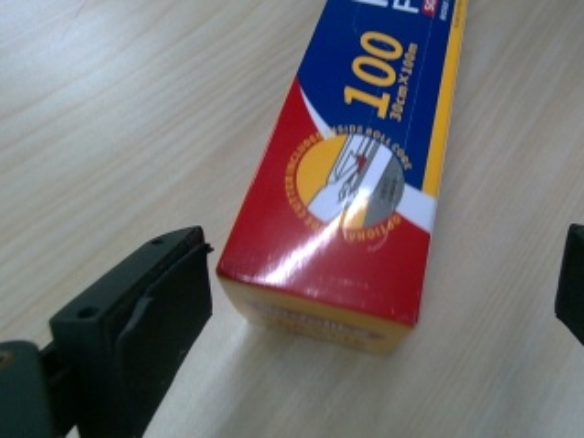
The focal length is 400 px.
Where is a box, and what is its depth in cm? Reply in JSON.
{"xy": [321, 266], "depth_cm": 10.3}
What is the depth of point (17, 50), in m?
0.189
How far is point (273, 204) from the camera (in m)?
0.109
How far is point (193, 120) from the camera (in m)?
0.182
